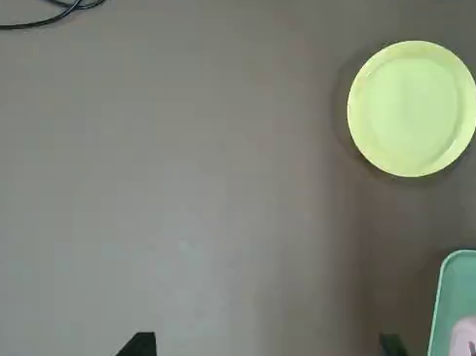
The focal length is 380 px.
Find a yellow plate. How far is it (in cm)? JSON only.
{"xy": [412, 107], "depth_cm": 53.9}
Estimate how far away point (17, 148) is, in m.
0.540
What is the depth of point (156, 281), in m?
0.568
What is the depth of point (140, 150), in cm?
54.4
